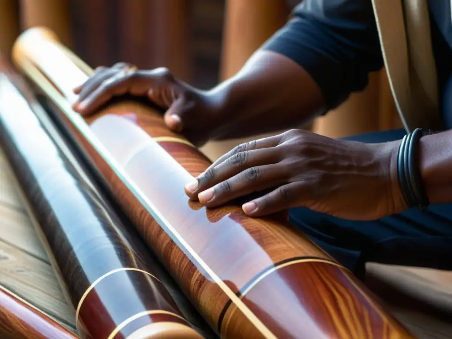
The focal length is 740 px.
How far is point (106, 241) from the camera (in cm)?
62.7
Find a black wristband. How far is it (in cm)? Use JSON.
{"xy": [412, 171], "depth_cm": 66.6}
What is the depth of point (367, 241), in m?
0.81
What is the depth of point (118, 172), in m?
0.76
